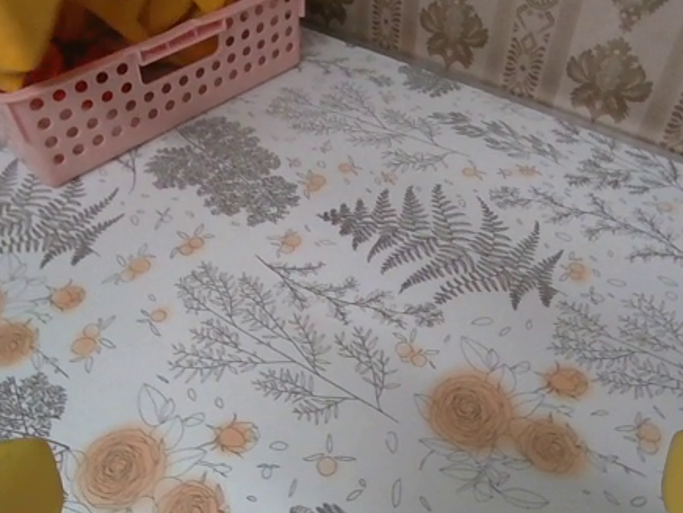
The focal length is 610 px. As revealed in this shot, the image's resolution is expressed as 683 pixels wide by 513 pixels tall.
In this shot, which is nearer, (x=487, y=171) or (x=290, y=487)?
(x=290, y=487)

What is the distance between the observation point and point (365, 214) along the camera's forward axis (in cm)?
41.0

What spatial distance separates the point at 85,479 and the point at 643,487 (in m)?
0.262

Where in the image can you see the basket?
(148, 74)

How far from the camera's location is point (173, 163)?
446mm

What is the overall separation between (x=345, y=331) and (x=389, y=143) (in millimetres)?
175

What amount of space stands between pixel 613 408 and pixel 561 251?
0.359ft

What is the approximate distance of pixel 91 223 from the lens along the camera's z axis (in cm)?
40.5

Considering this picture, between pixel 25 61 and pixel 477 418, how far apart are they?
12.65 inches

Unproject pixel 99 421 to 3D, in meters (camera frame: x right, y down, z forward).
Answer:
(-0.121, 0.082, 0.311)

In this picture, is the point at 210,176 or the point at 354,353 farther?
the point at 210,176

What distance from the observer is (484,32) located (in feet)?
1.704

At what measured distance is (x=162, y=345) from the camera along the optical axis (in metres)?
0.341

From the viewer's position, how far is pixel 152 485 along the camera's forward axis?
0.951ft

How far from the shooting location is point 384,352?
1.108 feet

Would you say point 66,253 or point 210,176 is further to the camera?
point 210,176

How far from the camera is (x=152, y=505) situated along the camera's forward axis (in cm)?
28.4

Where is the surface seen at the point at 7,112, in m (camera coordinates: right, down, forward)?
(-0.202, -0.087, 0.368)
